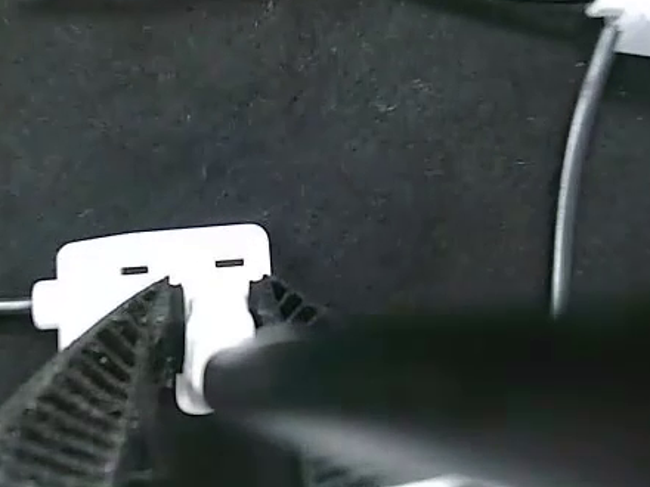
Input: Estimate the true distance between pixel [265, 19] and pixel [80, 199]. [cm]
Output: 6.9
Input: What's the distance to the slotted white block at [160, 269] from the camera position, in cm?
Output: 14.9
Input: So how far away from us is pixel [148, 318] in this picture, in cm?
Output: 11.7
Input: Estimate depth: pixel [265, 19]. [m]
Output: 0.179
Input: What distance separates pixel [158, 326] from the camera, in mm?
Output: 115
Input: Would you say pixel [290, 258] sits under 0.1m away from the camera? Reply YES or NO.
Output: NO.
